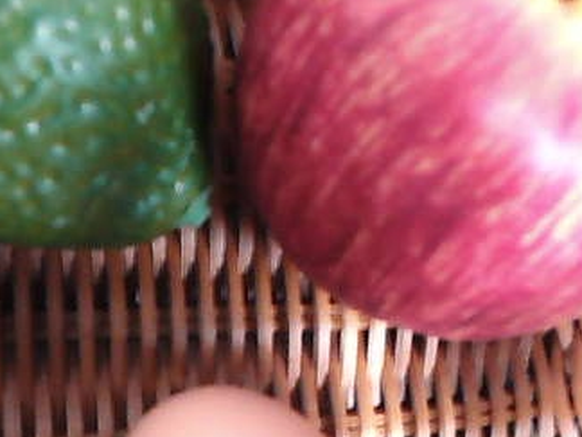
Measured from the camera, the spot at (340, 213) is 10 centimeters away.
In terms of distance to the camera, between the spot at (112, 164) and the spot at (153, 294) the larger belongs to the spot at (153, 294).
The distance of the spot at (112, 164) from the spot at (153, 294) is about 4 centimeters.
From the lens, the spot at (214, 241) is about 15 centimeters away.
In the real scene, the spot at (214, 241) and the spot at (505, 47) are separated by 7 centimeters, point to point.
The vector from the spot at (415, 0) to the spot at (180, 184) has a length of 4 centimeters.
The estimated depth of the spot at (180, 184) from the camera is 11 centimeters.
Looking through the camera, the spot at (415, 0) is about 9 centimeters away.
